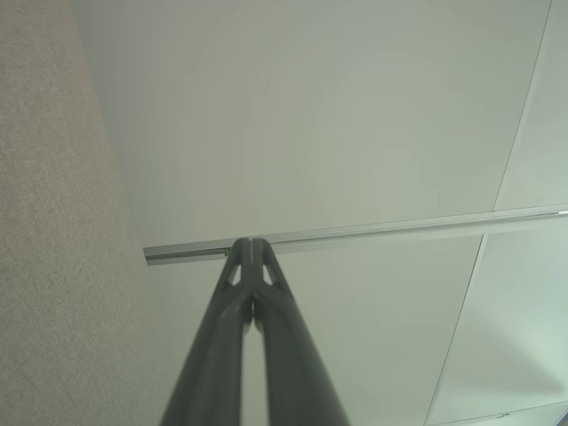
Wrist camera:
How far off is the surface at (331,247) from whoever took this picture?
~80.7 centimetres

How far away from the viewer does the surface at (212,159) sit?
~68.2 centimetres

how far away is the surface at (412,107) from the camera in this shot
~72.1 centimetres

